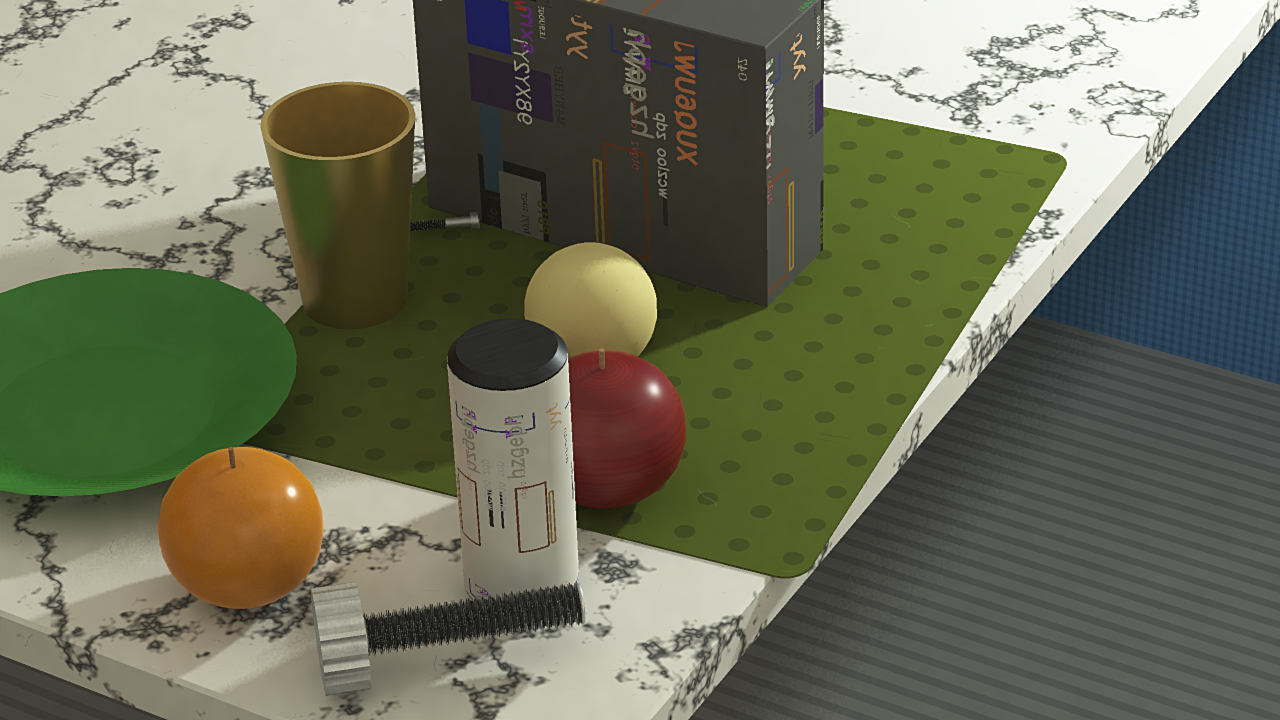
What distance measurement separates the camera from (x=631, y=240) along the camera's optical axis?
1.696m

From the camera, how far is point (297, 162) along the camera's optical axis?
1.601 m

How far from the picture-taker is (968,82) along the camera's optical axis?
1.860 metres

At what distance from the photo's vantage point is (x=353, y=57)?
1906 mm

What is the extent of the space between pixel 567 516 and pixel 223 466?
157 millimetres

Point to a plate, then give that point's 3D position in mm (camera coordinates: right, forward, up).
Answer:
(131,377), at (-257, 1629, -9)

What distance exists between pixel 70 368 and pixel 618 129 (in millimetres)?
305

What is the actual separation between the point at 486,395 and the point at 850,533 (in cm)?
145.9

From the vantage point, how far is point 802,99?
1.639 metres

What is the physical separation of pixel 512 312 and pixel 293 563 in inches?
10.48

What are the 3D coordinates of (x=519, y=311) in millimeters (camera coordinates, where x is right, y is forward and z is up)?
(-63, 1675, 25)

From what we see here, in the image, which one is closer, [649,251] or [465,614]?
[465,614]

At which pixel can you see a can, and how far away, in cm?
(513,457), 141.4 cm

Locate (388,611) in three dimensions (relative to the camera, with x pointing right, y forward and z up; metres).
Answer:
(-0.111, 1.426, -0.111)

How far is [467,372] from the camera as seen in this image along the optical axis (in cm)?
140.0

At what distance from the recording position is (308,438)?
158.8 centimetres

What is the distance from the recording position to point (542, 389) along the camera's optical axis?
140.0 cm

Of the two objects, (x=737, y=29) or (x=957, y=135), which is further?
(x=957, y=135)

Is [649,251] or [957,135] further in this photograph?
[957,135]
